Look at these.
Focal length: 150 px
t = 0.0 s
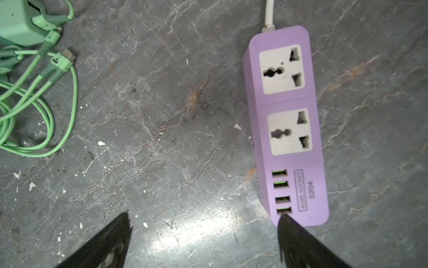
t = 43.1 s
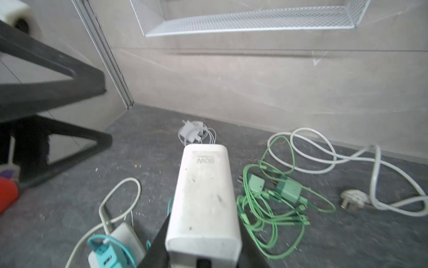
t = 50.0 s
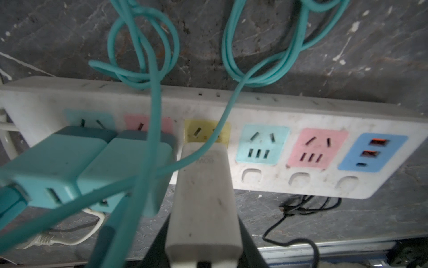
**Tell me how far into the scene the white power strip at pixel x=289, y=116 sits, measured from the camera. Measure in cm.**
10.1 centimetres, roughly.

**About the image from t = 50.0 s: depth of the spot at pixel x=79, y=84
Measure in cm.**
It's 10.9 centimetres away.

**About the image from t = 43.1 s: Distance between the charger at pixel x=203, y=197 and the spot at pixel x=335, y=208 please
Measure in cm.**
Approximately 39.0 centimetres.

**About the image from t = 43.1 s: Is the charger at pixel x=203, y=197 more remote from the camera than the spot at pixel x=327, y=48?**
no

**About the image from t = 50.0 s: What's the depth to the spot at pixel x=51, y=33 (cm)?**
Roughly 10.7 centimetres from the viewpoint.

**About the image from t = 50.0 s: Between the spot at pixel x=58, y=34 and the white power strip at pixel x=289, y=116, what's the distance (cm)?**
Looks like 17.2 centimetres.

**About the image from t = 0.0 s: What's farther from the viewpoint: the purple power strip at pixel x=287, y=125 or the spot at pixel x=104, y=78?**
That's the spot at pixel x=104, y=78.

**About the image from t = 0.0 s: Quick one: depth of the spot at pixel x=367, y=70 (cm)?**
Approximately 14.5 centimetres.

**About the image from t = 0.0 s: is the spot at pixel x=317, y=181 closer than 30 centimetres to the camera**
yes

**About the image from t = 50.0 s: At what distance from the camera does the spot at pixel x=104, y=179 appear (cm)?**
Estimated at 7.3 centimetres.

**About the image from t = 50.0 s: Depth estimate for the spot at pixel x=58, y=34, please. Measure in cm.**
Estimated at 10.8 centimetres.

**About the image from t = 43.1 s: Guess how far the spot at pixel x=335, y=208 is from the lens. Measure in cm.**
31.8 centimetres from the camera.

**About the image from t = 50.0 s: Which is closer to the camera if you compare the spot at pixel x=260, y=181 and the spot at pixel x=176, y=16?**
I'd say the spot at pixel x=176, y=16.

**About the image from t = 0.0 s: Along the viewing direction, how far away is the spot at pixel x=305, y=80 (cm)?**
I'd say 12.3 centimetres.

